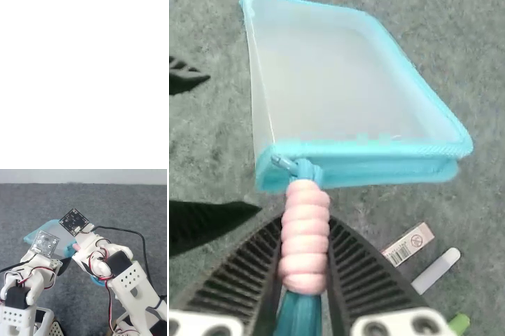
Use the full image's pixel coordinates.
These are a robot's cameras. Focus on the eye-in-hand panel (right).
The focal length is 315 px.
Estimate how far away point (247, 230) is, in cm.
26.7
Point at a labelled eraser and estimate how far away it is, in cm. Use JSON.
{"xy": [407, 245], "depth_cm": 26.7}
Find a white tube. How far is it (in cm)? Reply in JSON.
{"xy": [436, 270], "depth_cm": 27.4}
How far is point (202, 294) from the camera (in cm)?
8.4
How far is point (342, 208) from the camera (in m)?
0.280
